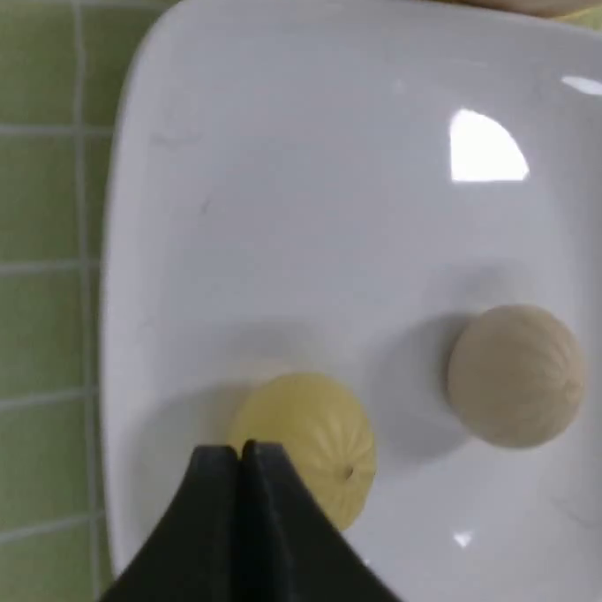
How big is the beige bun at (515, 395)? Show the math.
Real span ~ 5.3 cm
Opposite edges: (515, 304), (515, 448)
Span in the image = 448 - 304 = 144 px
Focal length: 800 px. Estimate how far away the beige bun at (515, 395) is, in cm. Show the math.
Depth = focal length * real span / span in the image = 800 * 5.3 / 144 = 29.4 cm
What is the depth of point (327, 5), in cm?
26.2
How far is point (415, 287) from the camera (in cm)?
30.3
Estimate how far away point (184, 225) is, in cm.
25.9
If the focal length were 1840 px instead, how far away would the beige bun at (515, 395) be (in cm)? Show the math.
Depth = focal length * real span / span in the image = 1840 * 5.3 / 144 = 67.7 cm
